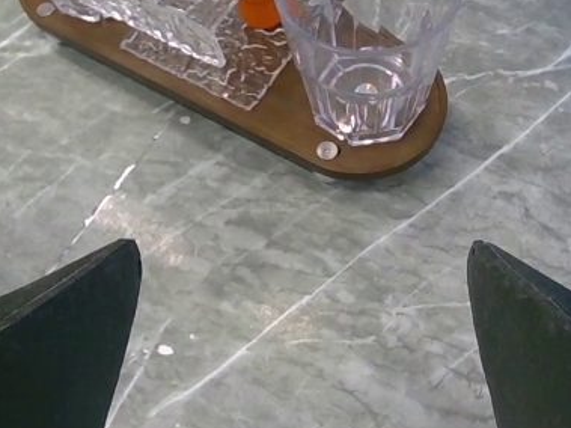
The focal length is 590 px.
camera-nearest of the point at <122, 344> and the point at <276, 222> ... The point at <122, 344>.
line length the point at <95, 232> to the point at <552, 300> ... 0.296 meters.
camera depth of the point at <356, 284> ... 0.321 meters.
greater camera distance (the point at <552, 300>, the point at <285, 416>) ... The point at <285, 416>.
shallower of the point at <341, 74> and the point at <95, 232> ... The point at <341, 74>.
point-to-point distance the point at <356, 284>–the point at <341, 74> ... 0.114 meters.
spatial distance the point at <276, 222> to the point at <285, 416> ... 0.104 meters.
